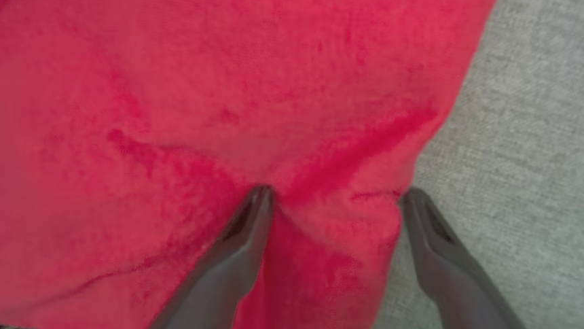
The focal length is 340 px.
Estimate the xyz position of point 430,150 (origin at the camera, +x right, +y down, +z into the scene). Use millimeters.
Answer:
(39, -4, 90)

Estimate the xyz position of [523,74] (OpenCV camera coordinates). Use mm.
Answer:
(58, -23, 78)

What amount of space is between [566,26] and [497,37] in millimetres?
15

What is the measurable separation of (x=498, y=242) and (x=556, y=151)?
28 mm

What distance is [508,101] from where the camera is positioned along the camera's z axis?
3.17 inches

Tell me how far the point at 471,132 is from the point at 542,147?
1.8 cm

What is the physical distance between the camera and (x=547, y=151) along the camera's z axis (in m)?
0.079

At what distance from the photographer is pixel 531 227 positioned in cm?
8.3

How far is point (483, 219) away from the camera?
0.287 feet

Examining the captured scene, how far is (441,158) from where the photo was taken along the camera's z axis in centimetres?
8.9

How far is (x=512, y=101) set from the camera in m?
0.080

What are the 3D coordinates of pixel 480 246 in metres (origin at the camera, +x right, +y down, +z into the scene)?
(0.053, 0.023, 0.088)

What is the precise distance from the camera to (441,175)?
0.295 ft

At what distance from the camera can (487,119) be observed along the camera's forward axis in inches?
3.27

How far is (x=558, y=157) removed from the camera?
7.8cm
